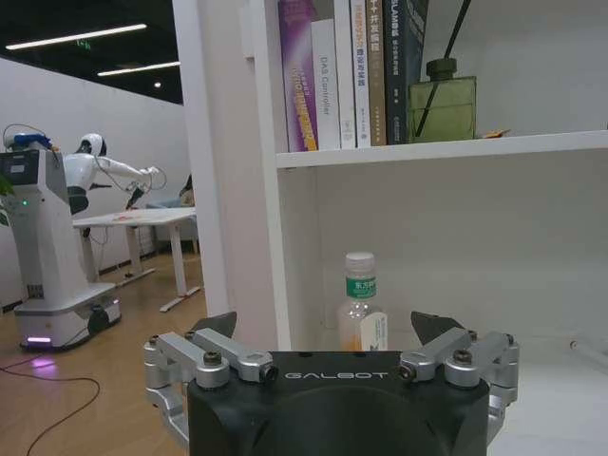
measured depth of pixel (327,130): 1.7 ft
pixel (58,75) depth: 12.5 ft
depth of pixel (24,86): 11.5 ft
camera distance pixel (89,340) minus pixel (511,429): 7.0 ft
